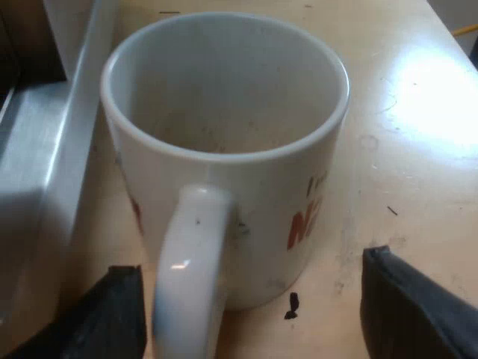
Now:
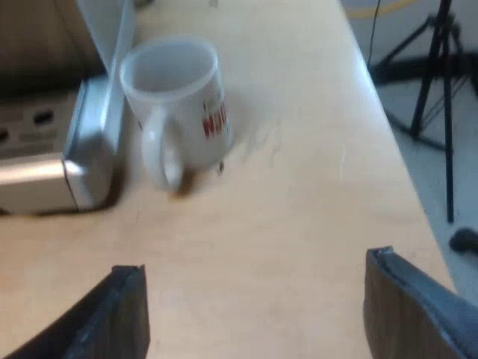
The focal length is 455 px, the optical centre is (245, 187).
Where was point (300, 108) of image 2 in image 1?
[425, 188]
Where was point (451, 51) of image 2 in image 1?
hidden
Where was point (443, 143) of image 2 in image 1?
hidden
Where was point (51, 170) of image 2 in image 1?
out of view
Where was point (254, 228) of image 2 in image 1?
out of view
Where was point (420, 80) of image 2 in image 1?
hidden
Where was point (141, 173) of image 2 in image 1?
hidden
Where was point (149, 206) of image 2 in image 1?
out of view
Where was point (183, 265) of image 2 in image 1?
out of view
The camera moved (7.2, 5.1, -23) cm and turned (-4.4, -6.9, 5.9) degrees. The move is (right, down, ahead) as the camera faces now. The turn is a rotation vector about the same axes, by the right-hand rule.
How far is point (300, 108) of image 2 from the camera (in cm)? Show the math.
Same point in image 1: (425, 188)
Lens distortion: small
With the camera's turn undone = (425, 188) rotated by (4.4, 6.9, -5.9) degrees = (490, 129)
Shift in x = 490 - 300 = 190 px
Pixels from centre = 490 - 245 = 245 px
Depth = (focal length · move right - pixels from centre · move ahead) / shift = (455 · 7.2 - 245 · (-23)) / 190 = (3276 - (-5635)) / 190 = 8911 / 190 = 46.9 cm
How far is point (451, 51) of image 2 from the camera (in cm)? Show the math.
Same point in image 1: hidden, so can't triangulate
Estimated depth ≈ 134.4 cm
